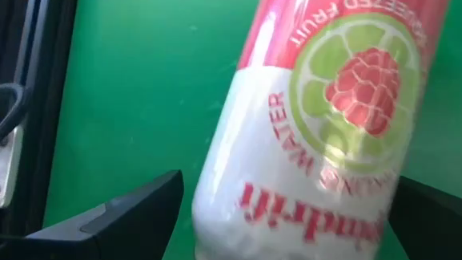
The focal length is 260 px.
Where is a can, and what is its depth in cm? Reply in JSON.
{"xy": [297, 186], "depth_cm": 6.3}
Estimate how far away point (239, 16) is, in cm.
15.5
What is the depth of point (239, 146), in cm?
6.9
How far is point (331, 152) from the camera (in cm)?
6.4
